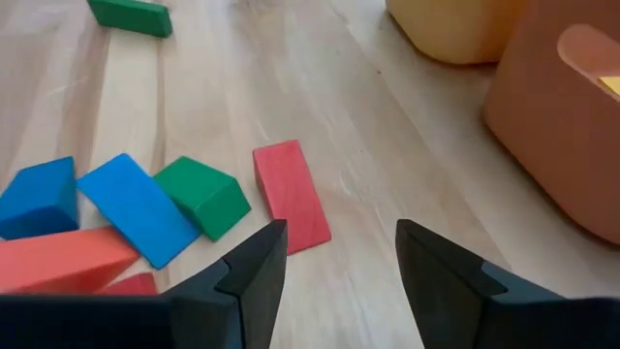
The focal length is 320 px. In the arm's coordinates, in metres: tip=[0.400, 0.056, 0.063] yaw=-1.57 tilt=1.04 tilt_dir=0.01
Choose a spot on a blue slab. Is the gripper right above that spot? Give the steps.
Blue slab: at (130, 199)
Spot straight below the gripper: (333, 296)
Gap right in the image ≈ -0.110 m
Gap up in the image ≈ 0.042 m
Image right, in the arm's axes = (cos(yaw), sin(yaw)) = (cos(-1.57), sin(-1.57)) = (0.001, -1.000)
Image up, in the arm's axes = (-sin(yaw), cos(yaw)) = (1.000, 0.001)
Move = gap right × image right + gap up × image up = -0.110 × (0.001, -1.000) + 0.042 × (1.000, 0.001) = (0.042, 0.110) m
Target = tip + move = (0.400, 0.056) + (0.042, 0.110) = (0.442, 0.166) m
Distance to move = √(0.042² + 0.110²) = 0.118 m
Lined up (within 0.02 m)? 0.118 ≥ 0.02, so no
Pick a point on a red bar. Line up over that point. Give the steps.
Red bar: at (281, 166)
Spot straight below the gripper: (333, 296)
Gap right in the image ≈ -0.030 m
Gap up in the image ≈ 0.068 m
Image right, in the arm's axes = (cos(yaw), sin(yaw)) = (cos(-1.57), sin(-1.57)) = (0.001, -1.000)
Image up, in the arm's axes = (-sin(yaw), cos(yaw)) = (1.000, 0.001)
Move = gap right × image right + gap up × image up = -0.030 × (0.001, -1.000) + 0.068 × (1.000, 0.001) = (0.068, 0.030) m
Target = tip + move = (0.400, 0.056) + (0.068, 0.030) = (0.468, 0.086) m
Distance to move = √(0.068² + 0.030²) = 0.074 m
Lined up already (within 0.02 m)? 0.074 ≥ 0.02, so no
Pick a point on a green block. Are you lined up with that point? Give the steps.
Green block: at (205, 193)
Spot straight below the gripper: (333, 296)
Gap right in the image ≈ -0.069 m
Gap up in the image ≈ 0.045 m
Image right, in the arm's axes = (cos(yaw), sin(yaw)) = (cos(-1.57), sin(-1.57)) = (0.001, -1.000)
Image up, in the arm's axes = (-sin(yaw), cos(yaw)) = (1.000, 0.001)
Move = gap right × image right + gap up × image up = -0.069 × (0.001, -1.000) + 0.045 × (1.000, 0.001) = (0.045, 0.069) m
Target = tip + move = (0.400, 0.056) + (0.045, 0.069) = (0.445, 0.125) m
Distance to move = √(0.045² + 0.069²) = 0.082 m
Lined up (within 0.02 m)? 0.082 ≥ 0.02, so no
